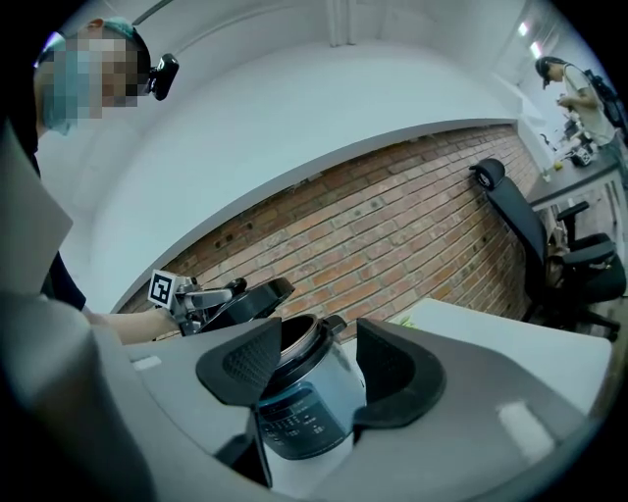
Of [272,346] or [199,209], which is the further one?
[199,209]

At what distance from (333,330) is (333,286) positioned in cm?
31.4

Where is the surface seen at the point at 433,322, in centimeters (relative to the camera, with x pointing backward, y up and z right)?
(-35.4, -22.8, 35.7)

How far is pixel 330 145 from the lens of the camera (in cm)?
50.4

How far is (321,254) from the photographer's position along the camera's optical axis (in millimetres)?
589

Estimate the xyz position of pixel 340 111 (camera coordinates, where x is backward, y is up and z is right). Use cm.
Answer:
(-53.0, 62.2, 11.3)

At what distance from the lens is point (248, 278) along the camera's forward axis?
0.602m

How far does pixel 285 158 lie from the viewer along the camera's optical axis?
51.3 cm

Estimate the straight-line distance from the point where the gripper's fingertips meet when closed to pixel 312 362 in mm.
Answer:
135

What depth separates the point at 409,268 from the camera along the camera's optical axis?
54.6 cm

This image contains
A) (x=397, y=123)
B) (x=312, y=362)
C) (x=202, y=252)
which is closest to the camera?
(x=312, y=362)

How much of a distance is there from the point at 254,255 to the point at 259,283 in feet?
0.409

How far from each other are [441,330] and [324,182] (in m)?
0.685

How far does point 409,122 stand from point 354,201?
484 mm

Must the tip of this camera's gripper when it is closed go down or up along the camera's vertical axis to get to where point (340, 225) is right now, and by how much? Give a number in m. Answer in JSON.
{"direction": "up", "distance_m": 0.145}

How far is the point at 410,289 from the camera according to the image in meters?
0.533

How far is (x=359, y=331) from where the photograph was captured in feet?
0.326

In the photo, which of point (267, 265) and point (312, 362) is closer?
point (312, 362)

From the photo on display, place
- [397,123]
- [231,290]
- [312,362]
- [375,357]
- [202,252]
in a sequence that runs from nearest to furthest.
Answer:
[375,357] → [312,362] → [231,290] → [397,123] → [202,252]

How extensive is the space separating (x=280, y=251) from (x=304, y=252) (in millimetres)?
104

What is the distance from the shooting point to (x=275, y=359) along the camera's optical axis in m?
0.094

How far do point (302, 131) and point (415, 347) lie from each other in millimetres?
719

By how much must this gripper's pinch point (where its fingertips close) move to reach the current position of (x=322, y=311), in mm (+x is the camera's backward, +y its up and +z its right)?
(-449, -199, 31)

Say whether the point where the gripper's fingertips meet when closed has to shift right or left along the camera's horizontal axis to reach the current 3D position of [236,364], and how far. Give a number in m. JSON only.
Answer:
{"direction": "left", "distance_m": 0.030}

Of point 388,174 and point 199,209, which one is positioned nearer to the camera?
point 199,209

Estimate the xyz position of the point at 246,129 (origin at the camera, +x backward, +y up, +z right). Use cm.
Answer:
(-56.3, 56.6, -33.4)

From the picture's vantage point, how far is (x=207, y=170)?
55.1cm
